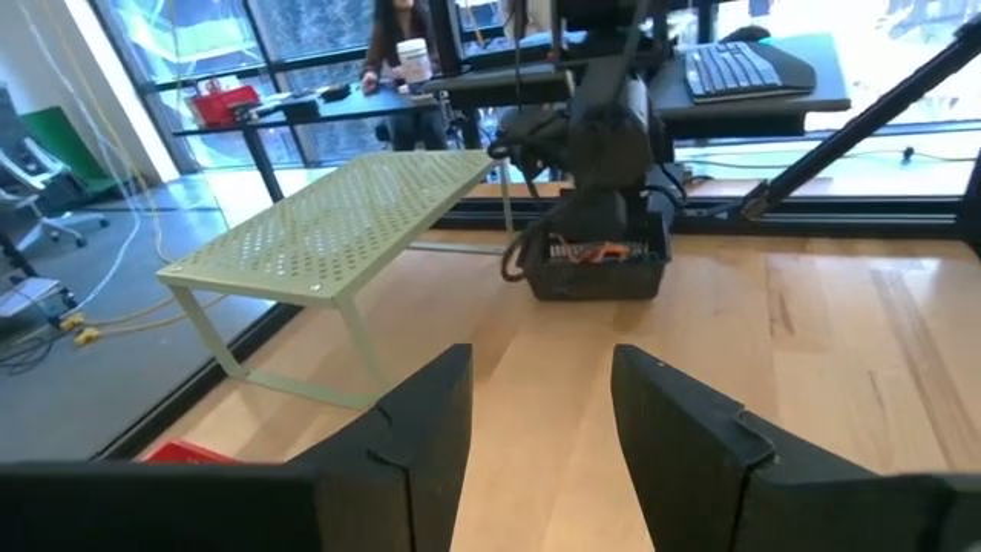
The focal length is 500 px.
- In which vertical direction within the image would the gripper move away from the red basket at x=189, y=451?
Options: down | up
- up
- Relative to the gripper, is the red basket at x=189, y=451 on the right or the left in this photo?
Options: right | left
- left
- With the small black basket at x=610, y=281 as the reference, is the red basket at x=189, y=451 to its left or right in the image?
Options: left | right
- left
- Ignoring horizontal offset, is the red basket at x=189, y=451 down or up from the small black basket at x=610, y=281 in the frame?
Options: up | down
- down
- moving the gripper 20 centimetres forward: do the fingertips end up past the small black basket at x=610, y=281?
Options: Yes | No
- No
